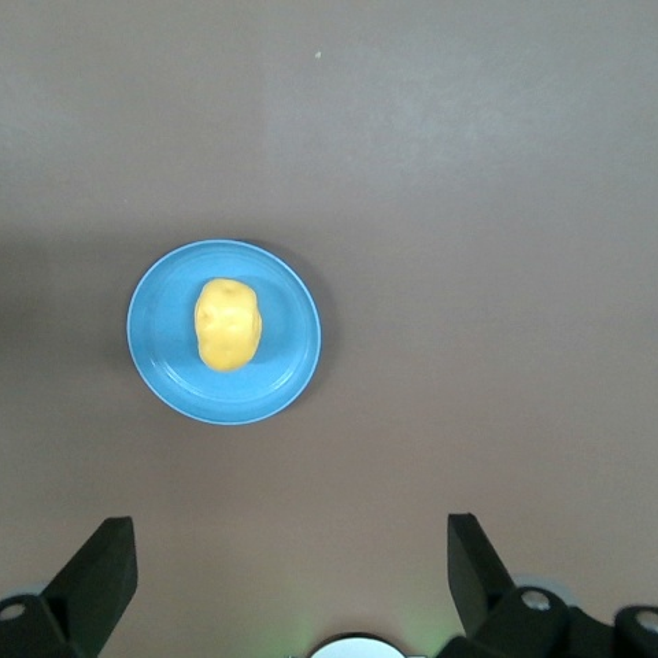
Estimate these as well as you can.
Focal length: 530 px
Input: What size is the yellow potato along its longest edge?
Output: 0.088 m
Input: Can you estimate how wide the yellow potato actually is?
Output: 0.063 m
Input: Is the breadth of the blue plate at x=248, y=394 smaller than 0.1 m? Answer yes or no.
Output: no
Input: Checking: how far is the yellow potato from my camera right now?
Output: 0.501 m
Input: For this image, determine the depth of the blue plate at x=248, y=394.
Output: 0.574 m
